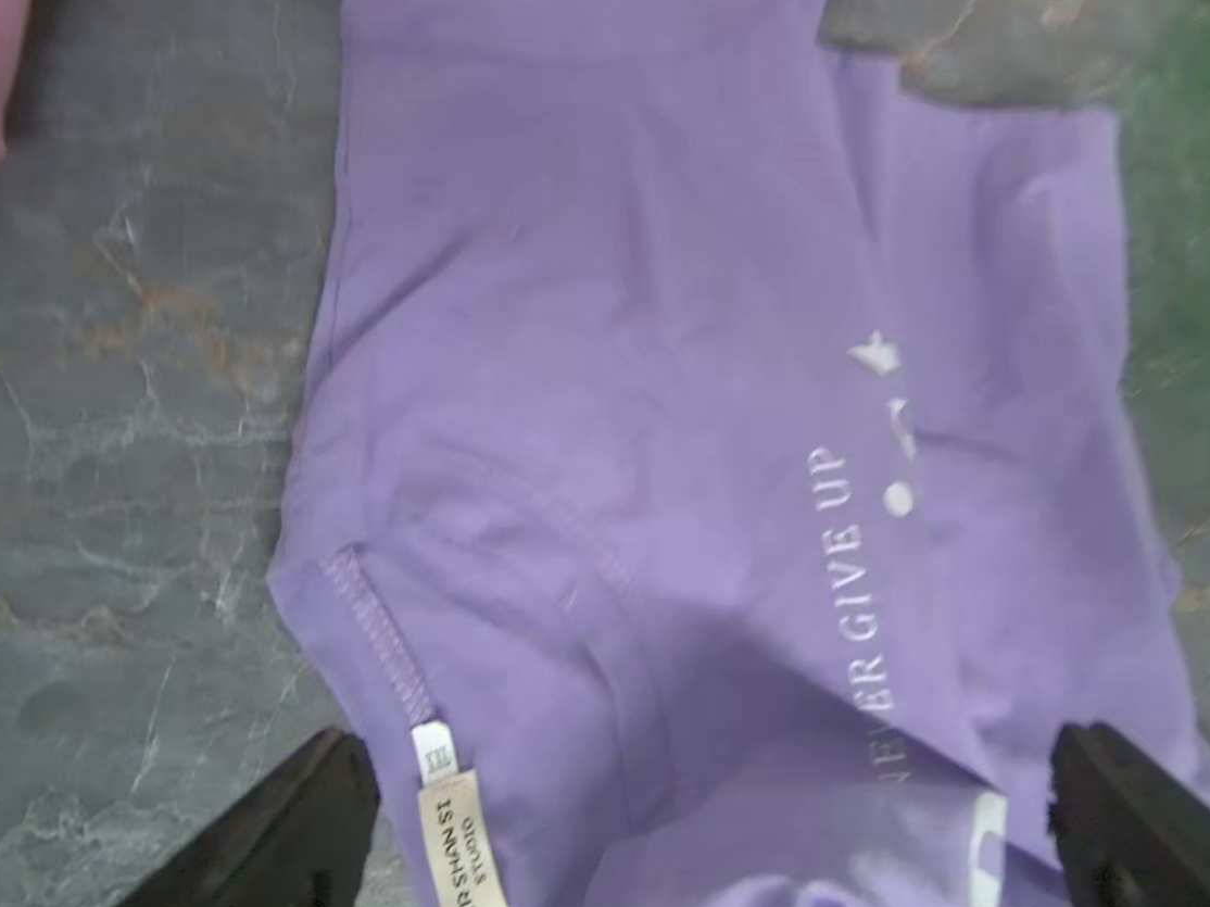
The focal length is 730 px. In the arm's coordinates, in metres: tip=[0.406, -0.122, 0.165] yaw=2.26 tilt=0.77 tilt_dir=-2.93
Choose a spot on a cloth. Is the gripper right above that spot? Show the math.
Cloth: at (719, 512)
Going straight down, the gripper lands at: (516, 606)
Offset right in the picture ≈ 0.071 m
Offset up in the picture ≈ 0.027 m
Picture right, in the arm's axes = (cos(yaw), sin(yaw)) = (cos(2.26), sin(2.26)) = (-0.636, 0.772)
Picture up, in the arm's axes = (-sin(yaw), cos(yaw)) = (-0.772, -0.636)
Move = offset right × picture right + offset up × picture up = 0.071 × (-0.636, 0.772) + 0.027 × (-0.772, -0.636) = (-0.066, 0.038) m
Target = tip + move = (0.406, -0.122) + (-0.066, 0.038) = (0.340, -0.084) m
Distance to move = √((-0.066)² + 0.038²) = 0.076 m
Lined up (within 0.02 m)? 0.076 ≥ 0.02, so no
